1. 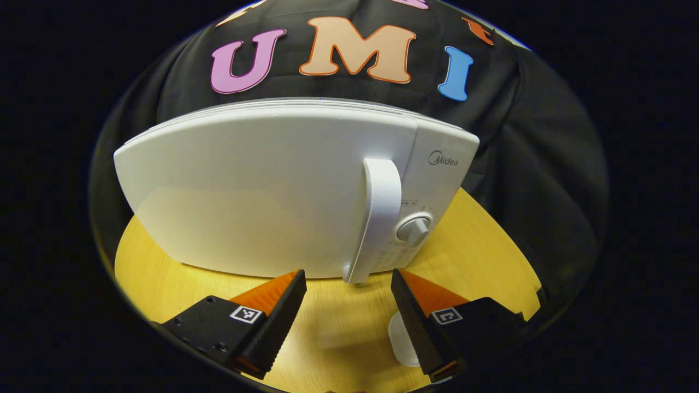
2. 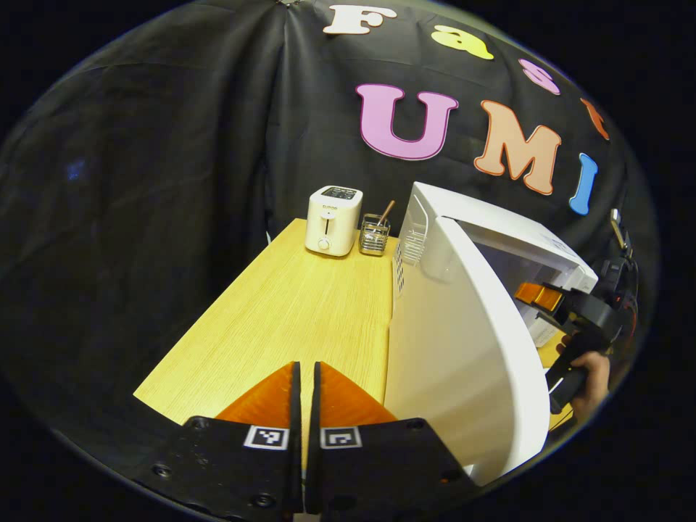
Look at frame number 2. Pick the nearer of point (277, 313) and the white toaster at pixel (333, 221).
point (277, 313)
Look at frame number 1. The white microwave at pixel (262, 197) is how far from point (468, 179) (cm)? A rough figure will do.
around 86 cm
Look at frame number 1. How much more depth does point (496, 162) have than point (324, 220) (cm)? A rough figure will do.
around 45 cm
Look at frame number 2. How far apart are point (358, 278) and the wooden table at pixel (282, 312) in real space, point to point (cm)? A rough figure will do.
around 21 cm
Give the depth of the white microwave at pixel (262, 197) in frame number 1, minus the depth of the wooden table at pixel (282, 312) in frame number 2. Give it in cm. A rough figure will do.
-27 cm
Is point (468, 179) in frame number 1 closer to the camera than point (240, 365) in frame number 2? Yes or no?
no
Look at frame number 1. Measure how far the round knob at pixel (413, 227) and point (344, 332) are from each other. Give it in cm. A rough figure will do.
around 18 cm
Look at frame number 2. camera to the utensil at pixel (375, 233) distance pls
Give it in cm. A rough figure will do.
around 63 cm
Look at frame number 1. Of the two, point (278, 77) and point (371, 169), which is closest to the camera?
point (371, 169)
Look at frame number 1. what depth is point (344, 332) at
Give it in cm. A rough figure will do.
around 17 cm
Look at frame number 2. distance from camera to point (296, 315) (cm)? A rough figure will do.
around 39 cm
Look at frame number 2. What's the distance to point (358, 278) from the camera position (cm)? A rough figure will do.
around 53 cm
